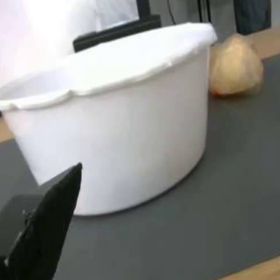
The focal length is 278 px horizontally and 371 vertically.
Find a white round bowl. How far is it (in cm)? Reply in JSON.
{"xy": [121, 124], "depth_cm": 20.5}
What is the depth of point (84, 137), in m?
0.207
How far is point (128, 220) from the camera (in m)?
0.236
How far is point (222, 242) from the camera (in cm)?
19.4
